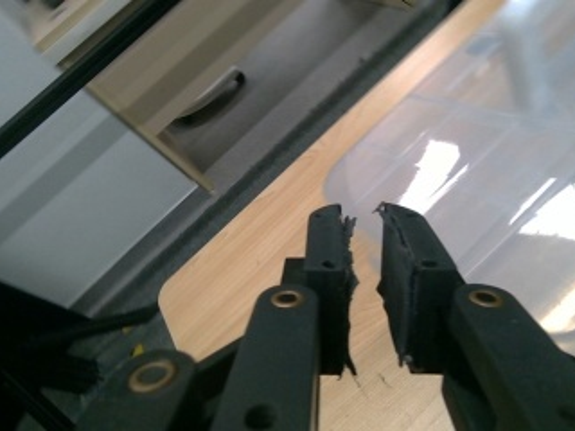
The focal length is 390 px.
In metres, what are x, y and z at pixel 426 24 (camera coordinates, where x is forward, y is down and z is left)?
(1.505, -0.764, -0.556)

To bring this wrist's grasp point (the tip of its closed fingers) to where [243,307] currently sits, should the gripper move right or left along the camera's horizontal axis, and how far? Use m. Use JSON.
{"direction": "left", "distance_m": 0.070}

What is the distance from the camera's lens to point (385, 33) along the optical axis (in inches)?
63.01

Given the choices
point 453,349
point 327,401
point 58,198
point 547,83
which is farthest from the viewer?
point 58,198

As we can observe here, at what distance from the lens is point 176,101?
139.5 centimetres

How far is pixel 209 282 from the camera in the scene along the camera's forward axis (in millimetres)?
508

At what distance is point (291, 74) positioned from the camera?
1781 mm

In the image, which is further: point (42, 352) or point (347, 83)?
point (347, 83)

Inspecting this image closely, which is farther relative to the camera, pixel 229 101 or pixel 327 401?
pixel 229 101

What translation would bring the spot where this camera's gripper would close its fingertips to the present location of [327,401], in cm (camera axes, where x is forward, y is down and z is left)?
(24.3, 16.3, -1.8)

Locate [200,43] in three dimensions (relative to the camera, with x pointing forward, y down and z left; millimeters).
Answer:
(1334, -576, 289)

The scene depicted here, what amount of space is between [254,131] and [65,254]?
0.84m

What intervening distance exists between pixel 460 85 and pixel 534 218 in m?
0.21

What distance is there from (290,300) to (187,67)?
1.42 metres

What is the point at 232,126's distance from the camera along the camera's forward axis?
179.5 cm

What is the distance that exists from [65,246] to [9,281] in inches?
7.85

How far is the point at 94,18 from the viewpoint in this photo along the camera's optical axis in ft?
3.74

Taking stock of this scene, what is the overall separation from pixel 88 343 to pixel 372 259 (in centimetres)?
138.9

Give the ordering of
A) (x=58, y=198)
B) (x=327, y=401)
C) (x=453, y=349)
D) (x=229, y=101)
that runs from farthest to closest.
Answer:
(x=229, y=101), (x=58, y=198), (x=327, y=401), (x=453, y=349)

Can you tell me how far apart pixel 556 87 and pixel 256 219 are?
38.8 centimetres

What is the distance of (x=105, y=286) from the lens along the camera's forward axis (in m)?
1.57

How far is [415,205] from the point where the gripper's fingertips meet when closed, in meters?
0.33

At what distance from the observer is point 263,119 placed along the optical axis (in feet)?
5.59

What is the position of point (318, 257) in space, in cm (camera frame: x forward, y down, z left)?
(8.4, 0.9, -0.7)

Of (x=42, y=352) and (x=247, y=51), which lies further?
(x=247, y=51)

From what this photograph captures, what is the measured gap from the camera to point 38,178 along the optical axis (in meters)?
1.29

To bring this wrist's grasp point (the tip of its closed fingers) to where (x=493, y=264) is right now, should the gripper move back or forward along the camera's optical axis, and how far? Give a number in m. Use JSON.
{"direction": "forward", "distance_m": 0.228}
